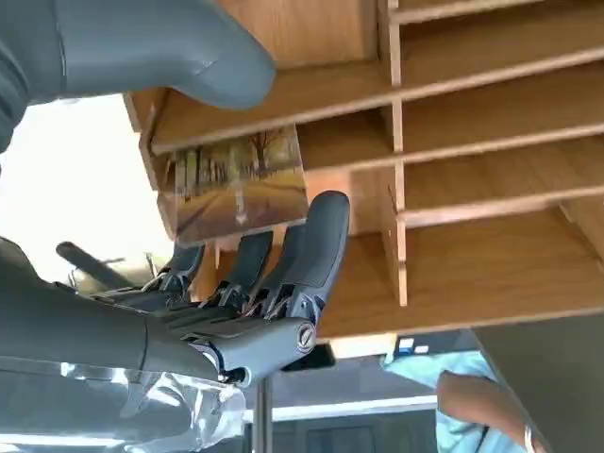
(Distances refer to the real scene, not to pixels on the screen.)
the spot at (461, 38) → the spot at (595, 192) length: 0.087 m
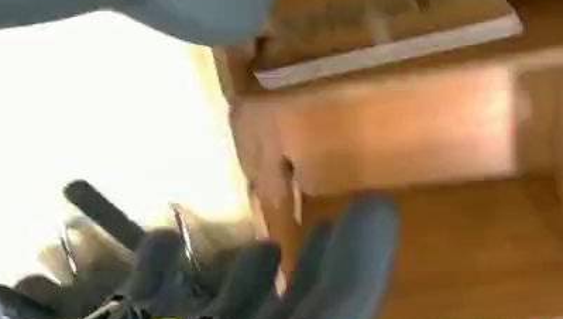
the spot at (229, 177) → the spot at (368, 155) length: 0.138 m
